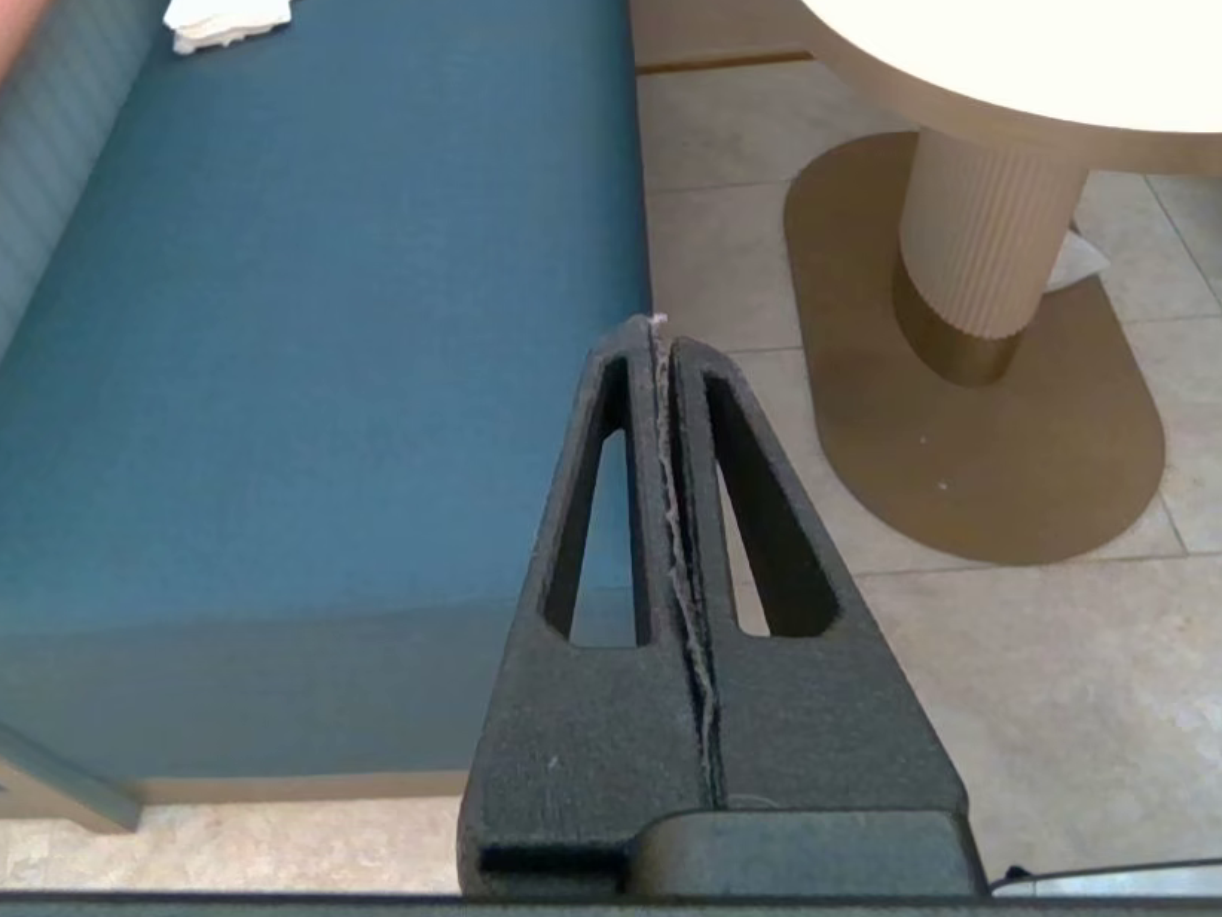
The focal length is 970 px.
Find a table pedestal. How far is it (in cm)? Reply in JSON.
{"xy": [989, 428], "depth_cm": 115.4}
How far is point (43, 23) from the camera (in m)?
0.82
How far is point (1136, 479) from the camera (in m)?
1.09
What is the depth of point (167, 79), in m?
0.94
